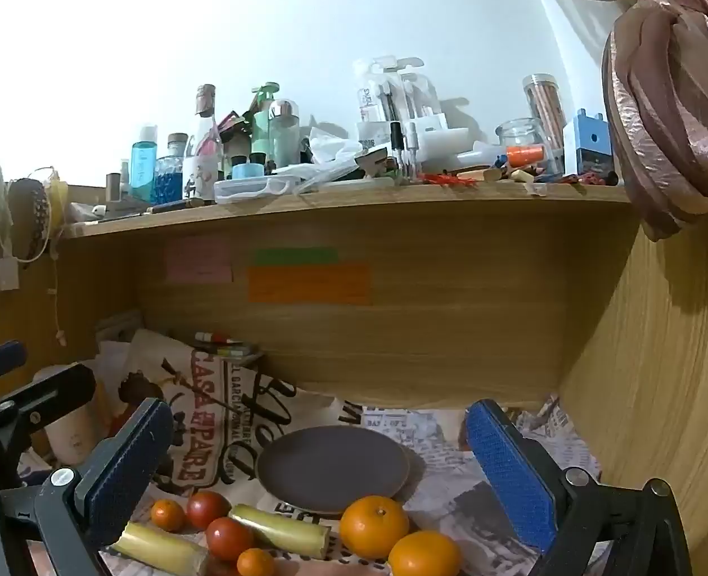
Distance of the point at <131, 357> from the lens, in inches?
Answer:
18.3
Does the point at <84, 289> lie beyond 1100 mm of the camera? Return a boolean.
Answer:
false
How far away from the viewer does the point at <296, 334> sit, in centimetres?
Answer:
56.2
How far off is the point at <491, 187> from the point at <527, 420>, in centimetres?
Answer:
40.1
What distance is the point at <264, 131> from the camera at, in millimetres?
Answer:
445
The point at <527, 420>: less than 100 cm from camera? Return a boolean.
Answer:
true
